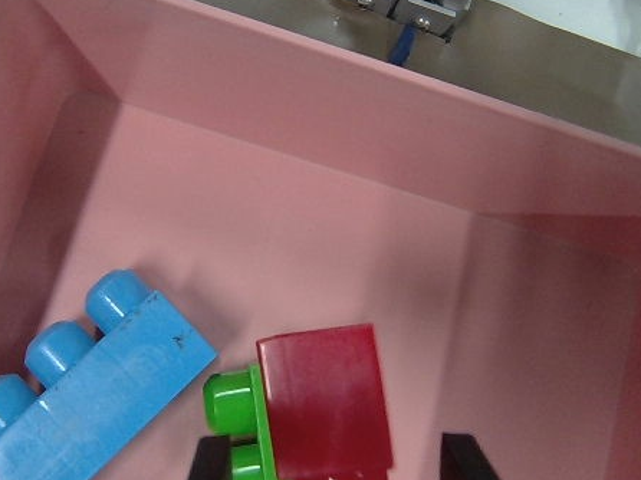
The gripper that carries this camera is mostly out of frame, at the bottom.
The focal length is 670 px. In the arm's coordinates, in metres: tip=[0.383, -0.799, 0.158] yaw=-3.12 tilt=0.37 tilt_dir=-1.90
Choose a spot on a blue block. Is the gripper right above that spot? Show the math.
Blue block: at (48, 440)
Where the gripper would land: (300, 452)
Offset right in the image ~ -0.092 m
Offset up in the image ~ 0.003 m
Image right, in the arm's axes = (cos(yaw), sin(yaw)) = (cos(-3.12), sin(-3.12)) = (-1.000, -0.022)
Image up, in the arm's axes = (-sin(yaw), cos(yaw)) = (0.022, -1.000)
Move = offset right * image right + offset up * image up = -0.092 * (-1.000, -0.022) + 0.003 * (0.022, -1.000) = (0.092, -0.001) m
Goal = tip + move = (0.383, -0.799) + (0.092, -0.001) = (0.475, -0.800) m
Length of the move = sqrt(0.092**2 + (-0.001)**2) = 0.092 m
Lined up (within 0.02 m)? 0.092 >= 0.02, so no
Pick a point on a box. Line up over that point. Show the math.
Box: at (543, 268)
Where the gripper would land: (300, 452)
Offset right in the image ~ 0.139 m
Offset up in the image ~ 0.077 m
Image right, in the arm's axes = (cos(yaw), sin(yaw)) = (cos(-3.12), sin(-3.12)) = (-1.000, -0.022)
Image up, in the arm's axes = (-sin(yaw), cos(yaw)) = (0.022, -1.000)
Move = offset right * image right + offset up * image up = 0.139 * (-1.000, -0.022) + 0.077 * (0.022, -1.000) = (-0.137, -0.080) m
Goal = tip + move = (0.383, -0.799) + (-0.137, -0.080) = (0.246, -0.879) m
Length of the move = sqrt((-0.137)**2 + (-0.080)**2) = 0.159 m
Lined up before moving (within 0.02 m)? 0.159 >= 0.02, so no
